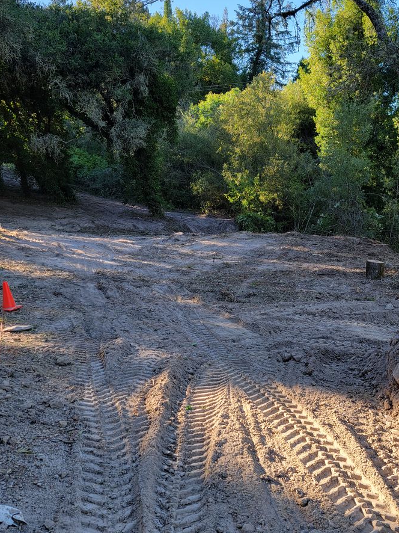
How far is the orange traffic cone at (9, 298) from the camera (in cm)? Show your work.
Edges: (3, 281), (20, 309)
Real size ~ 40.7 cm
Size in the image = sqrt((20 - 3)**2 + (309 - 281)**2) = 33 px
Focal length ~ 410 px
Distance = focal length * real size / size in the image = 410 * 40.7 / 33 = 505.7 cm
